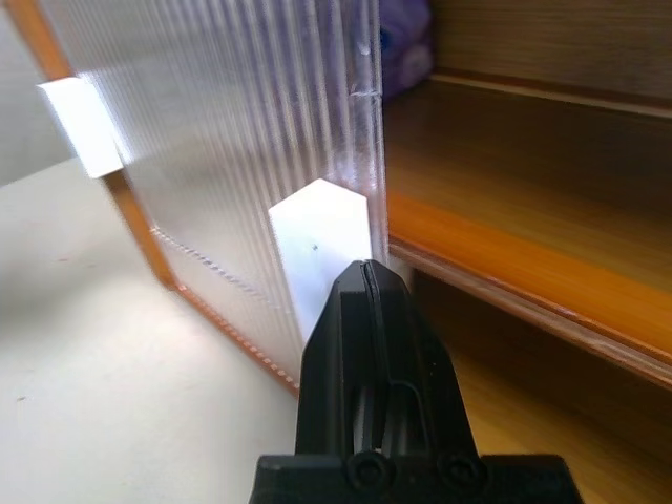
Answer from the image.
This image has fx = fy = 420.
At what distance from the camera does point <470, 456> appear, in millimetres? 61
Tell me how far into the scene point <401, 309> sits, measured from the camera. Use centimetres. 8.6
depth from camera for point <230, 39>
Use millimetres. 117
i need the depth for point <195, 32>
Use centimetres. 12.8
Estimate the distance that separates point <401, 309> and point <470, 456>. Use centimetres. 3.2
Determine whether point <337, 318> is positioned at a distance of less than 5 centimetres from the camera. No
